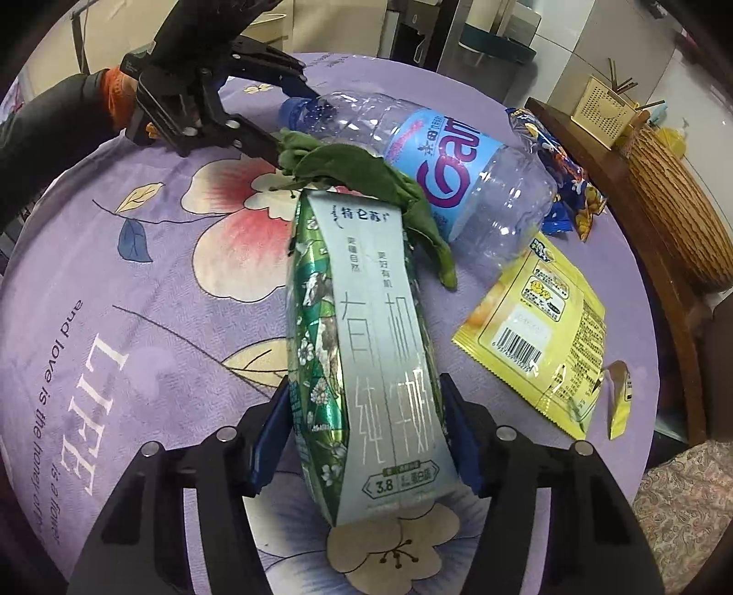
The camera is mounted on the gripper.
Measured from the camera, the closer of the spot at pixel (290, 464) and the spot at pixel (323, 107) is the spot at pixel (290, 464).
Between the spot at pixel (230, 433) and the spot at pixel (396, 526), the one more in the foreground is the spot at pixel (230, 433).
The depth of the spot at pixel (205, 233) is 15 centimetres.
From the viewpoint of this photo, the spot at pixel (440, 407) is 9 centimetres away.
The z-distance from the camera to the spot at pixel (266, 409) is 9 centimetres.
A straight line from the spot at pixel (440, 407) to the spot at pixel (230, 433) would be 7 centimetres long.
